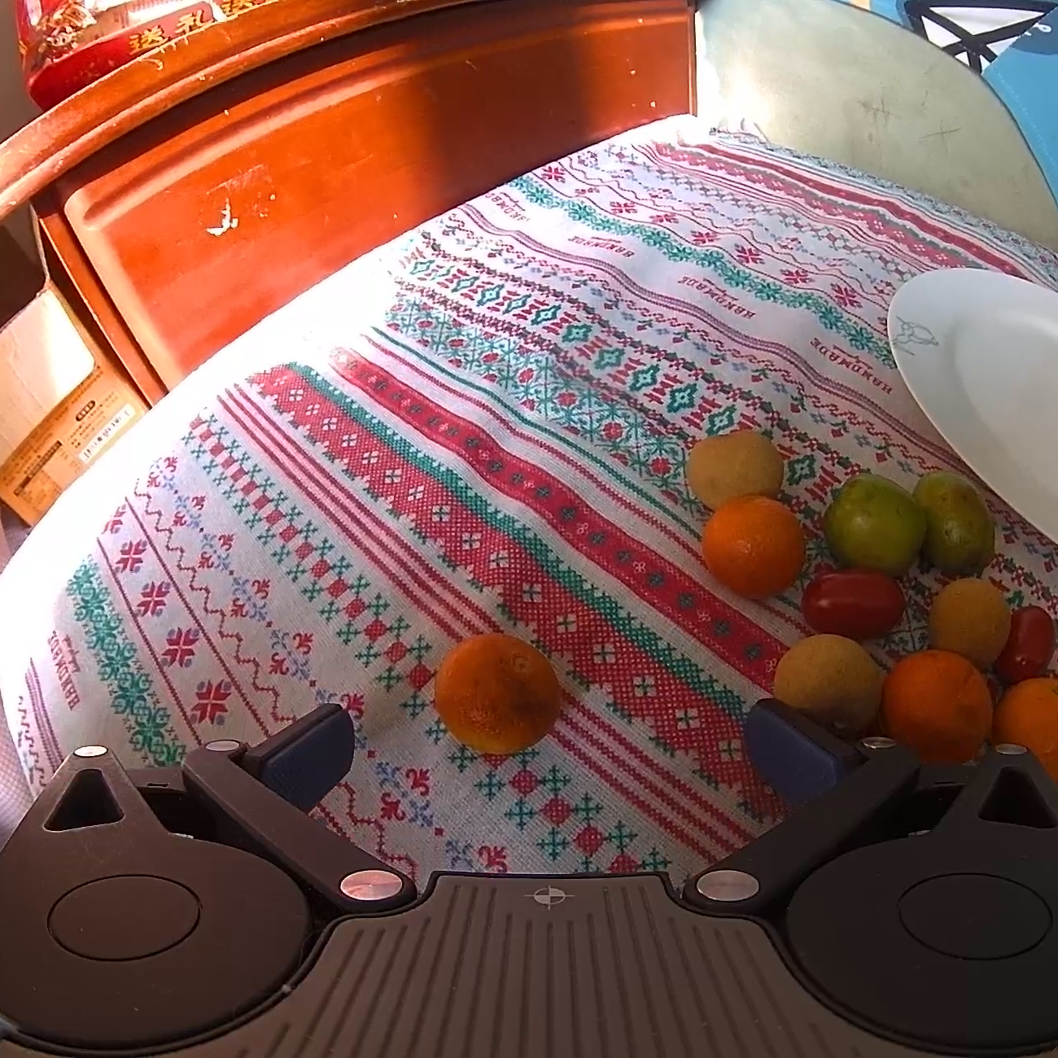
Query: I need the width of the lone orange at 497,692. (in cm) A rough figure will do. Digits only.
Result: 3
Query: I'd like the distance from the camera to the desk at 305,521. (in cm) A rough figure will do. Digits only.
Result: 20
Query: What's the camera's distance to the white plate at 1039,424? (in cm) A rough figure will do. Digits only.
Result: 19
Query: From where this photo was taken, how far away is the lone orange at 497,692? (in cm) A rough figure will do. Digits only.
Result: 14
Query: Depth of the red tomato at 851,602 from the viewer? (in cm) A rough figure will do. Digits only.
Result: 15
